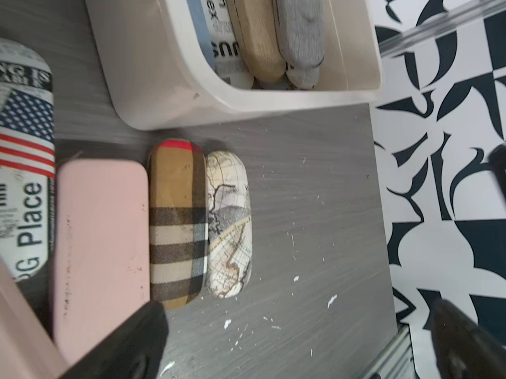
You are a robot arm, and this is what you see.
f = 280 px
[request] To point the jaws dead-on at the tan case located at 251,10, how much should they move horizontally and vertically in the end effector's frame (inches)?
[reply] 1.6 inches to the left / 3.6 inches up
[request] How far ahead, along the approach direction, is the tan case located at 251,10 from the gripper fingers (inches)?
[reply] approx. 10.0 inches
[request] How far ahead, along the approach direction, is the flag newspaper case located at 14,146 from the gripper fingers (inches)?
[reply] approx. 4.4 inches
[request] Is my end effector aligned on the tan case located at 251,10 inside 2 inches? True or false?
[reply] false
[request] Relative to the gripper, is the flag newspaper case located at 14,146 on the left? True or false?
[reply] true
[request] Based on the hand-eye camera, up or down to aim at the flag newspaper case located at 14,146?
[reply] up
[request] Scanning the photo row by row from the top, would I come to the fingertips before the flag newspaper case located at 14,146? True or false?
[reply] false
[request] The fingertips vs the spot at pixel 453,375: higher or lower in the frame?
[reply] higher
